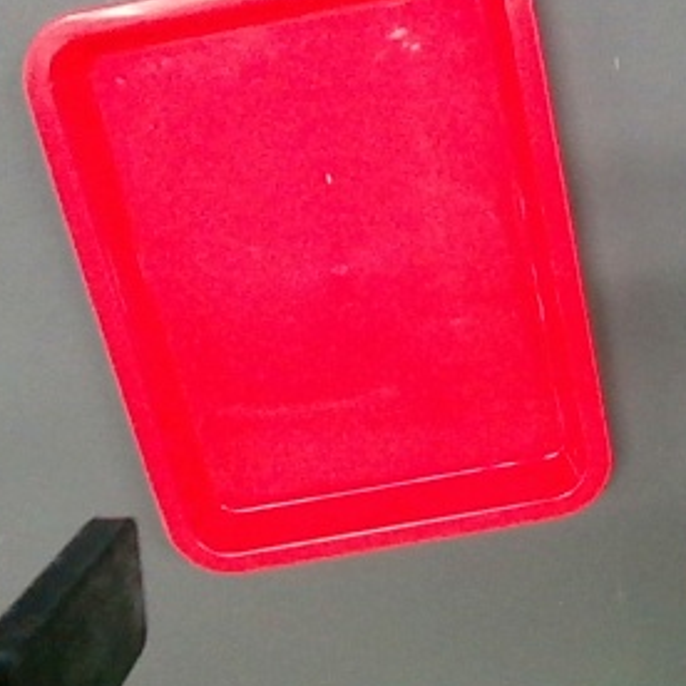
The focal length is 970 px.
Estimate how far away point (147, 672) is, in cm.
62.3
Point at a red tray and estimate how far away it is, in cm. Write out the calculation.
Pixel: (306, 165)
Endpoints: (96, 308), (566, 214)
Size in pixels = sqrt((566 - 96)^2 + (308 - 214)^2) = 479 px
True size ≈ 26.4 cm
Depth = focal length * true size / size in pixels = 970 * 26.4 / 479 = 53.5 cm
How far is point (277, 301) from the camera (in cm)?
55.6
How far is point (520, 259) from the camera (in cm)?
55.1
